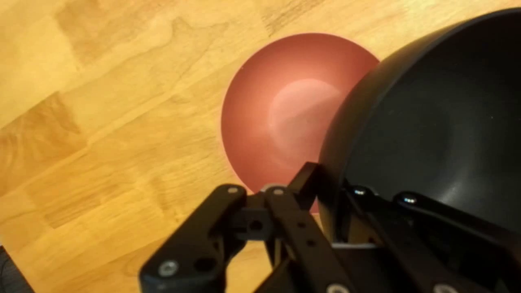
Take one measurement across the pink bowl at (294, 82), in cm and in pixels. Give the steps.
Actual size ≈ 15.9 cm
Opposite edges: (239, 177), (328, 34)
Size in the image = √((328 - 239)² + (177 - 34)²) = 168 px
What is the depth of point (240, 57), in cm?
33.7
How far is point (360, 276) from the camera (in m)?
0.083
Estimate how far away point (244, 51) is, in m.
0.335
